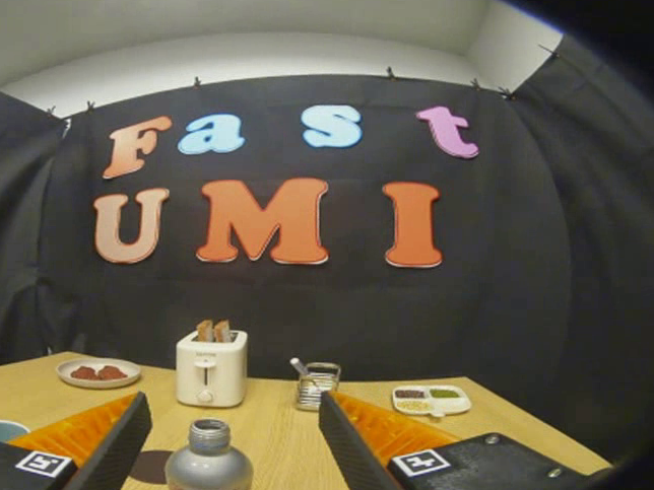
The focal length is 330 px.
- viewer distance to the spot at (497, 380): 89.4 cm
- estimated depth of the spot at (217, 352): 56.7 cm
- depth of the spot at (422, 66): 129.4 cm
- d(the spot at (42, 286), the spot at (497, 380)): 154.4 cm
